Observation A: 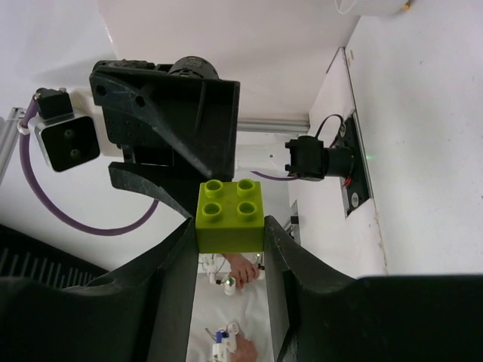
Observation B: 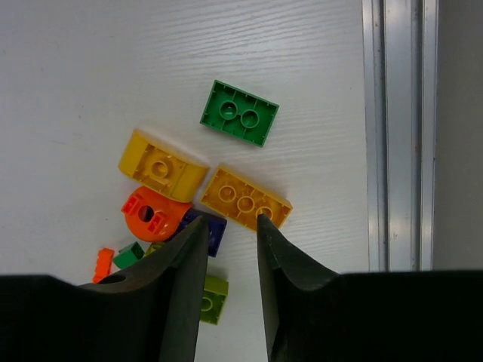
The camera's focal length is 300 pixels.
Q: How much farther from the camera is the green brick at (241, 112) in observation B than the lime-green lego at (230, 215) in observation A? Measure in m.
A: 0.066 m
